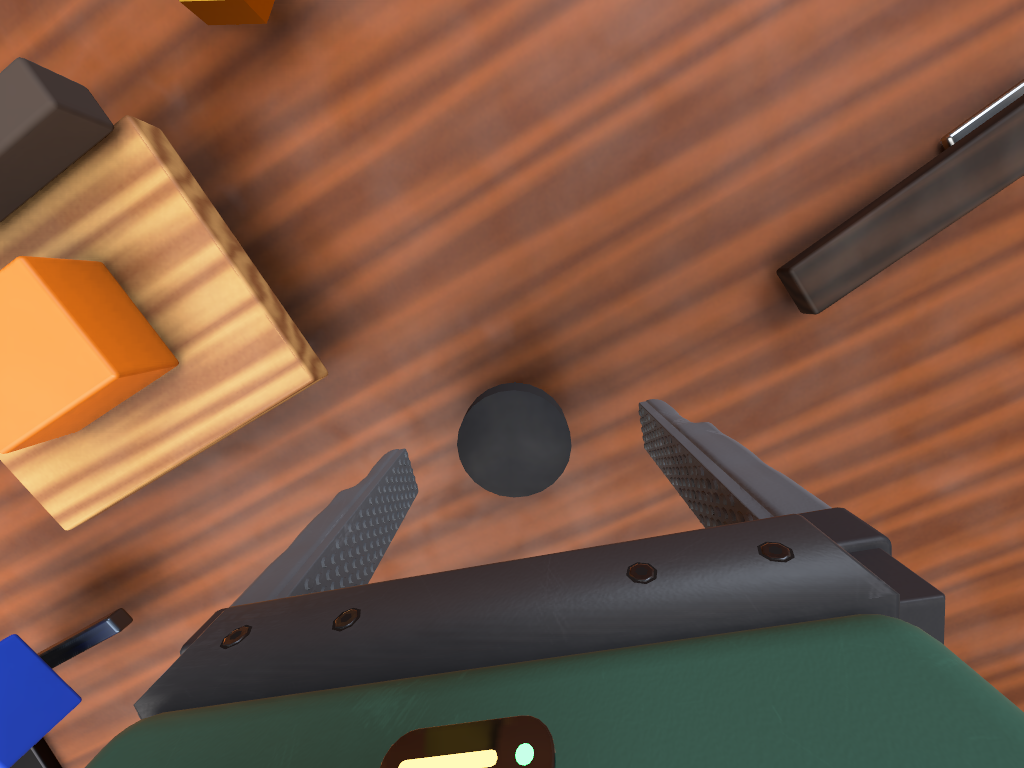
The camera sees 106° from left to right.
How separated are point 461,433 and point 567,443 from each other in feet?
0.169

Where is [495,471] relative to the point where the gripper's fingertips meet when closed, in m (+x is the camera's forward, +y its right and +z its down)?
(0.003, -0.014, 0.011)

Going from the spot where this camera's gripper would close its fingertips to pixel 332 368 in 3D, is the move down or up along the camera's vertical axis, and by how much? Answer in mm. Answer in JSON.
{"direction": "up", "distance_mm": 40}

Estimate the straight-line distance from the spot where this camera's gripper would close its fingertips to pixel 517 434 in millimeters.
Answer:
8

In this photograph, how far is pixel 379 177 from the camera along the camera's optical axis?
0.655 ft

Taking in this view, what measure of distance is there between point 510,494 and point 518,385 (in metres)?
0.055

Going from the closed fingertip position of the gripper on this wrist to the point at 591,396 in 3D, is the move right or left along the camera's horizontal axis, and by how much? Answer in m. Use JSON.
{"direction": "right", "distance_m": 0.040}

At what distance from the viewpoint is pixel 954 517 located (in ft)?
0.759

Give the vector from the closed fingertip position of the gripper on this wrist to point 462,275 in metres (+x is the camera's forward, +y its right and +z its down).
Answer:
(0.026, -0.033, -0.090)

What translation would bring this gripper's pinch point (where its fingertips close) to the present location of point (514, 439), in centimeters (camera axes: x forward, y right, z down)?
(-0.2, -0.5, -0.5)

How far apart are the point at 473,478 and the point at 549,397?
0.056 metres

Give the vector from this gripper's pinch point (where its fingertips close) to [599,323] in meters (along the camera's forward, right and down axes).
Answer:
(0.030, 0.043, -0.064)

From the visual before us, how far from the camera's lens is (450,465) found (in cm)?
23.6

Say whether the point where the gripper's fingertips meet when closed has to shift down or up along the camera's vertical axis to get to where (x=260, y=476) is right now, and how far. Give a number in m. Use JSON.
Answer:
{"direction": "down", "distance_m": 0.028}

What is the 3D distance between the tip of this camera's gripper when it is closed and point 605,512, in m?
0.092

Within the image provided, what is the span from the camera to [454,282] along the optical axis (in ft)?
0.691

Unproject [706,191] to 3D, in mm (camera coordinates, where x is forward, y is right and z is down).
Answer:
(195, 99, -98)

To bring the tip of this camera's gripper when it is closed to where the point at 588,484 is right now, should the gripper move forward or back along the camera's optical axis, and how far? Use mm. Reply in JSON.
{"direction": "forward", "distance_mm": 52}

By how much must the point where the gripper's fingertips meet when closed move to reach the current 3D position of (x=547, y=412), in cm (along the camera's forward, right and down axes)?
(-0.3, 1.1, -1.7)

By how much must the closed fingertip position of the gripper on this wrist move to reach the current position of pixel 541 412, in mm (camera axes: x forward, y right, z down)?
(-3, 8, -17)
